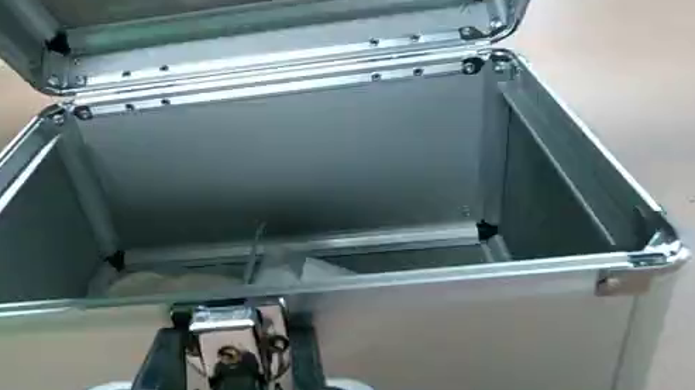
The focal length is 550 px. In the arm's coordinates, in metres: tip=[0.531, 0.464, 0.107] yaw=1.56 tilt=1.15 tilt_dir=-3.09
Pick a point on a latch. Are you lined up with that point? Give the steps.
Latch: pixel (240, 351)
Going straight down, the gripper lands at: (238, 353)
Gap right in the image ≈ 0.002 m
Gap up in the image ≈ -0.008 m
Image right, in the arm's axes = (cos(yaw), sin(yaw)) = (cos(1.56), sin(1.56)) = (0.011, 1.000)
Image up, in the arm's axes = (-sin(yaw), cos(yaw)) = (-1.000, 0.011)
Move = gap right × image right + gap up × image up = 0.002 × (0.011, 1.000) + (-0.008) × (-1.000, 0.011) = (0.008, 0.002) m
Target = tip + move = (0.531, 0.464) + (0.008, 0.002) = (0.539, 0.466) m
Length of the move = √(0.008² + 0.002²) = 0.008 m
Lined up (within 0.02 m)? 0.008 < 0.02, so yes
